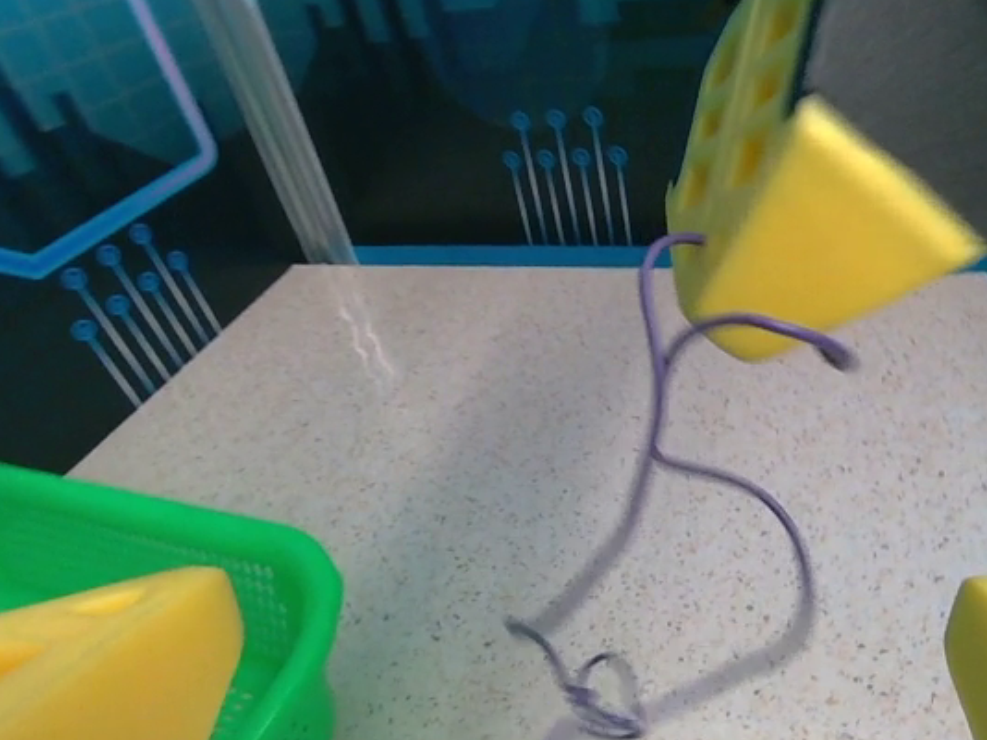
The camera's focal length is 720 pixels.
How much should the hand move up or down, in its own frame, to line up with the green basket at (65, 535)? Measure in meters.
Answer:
Down 0.21 m
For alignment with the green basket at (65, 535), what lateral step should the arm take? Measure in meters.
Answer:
Left 0.31 m
